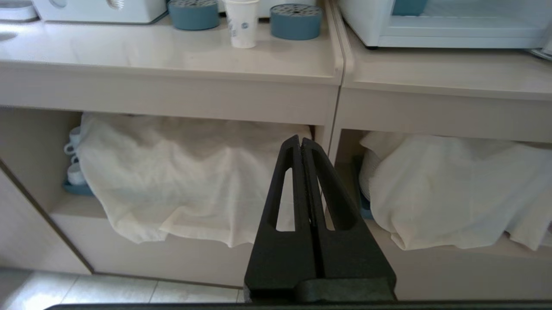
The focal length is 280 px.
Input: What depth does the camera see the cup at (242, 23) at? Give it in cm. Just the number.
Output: 54.7
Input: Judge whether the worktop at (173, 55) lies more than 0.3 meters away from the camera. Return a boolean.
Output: true
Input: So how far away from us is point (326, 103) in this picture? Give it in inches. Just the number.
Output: 20.6
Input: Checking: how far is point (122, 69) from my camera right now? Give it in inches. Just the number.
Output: 20.0
